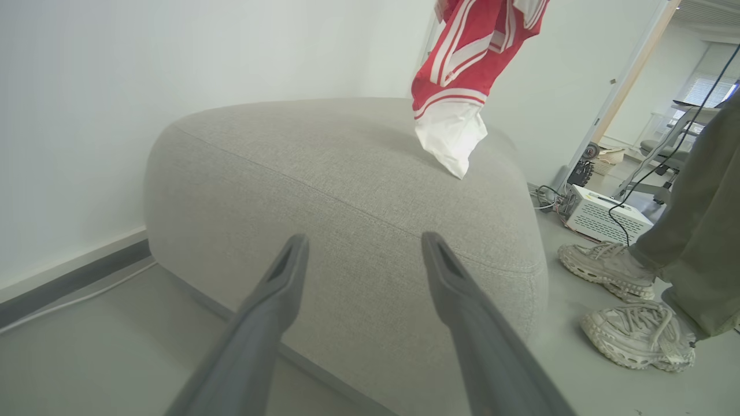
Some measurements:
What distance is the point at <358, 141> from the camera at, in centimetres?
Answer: Its depth is about 39.9 centimetres.
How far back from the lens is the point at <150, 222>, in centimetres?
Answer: About 40.2 centimetres from the camera.
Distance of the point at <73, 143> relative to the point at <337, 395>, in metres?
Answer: Somewhere around 0.568 metres.
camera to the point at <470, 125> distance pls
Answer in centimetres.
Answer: That's 35.5 centimetres.
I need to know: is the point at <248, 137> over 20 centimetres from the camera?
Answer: Yes.
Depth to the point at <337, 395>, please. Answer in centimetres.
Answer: About 45.4 centimetres from the camera.
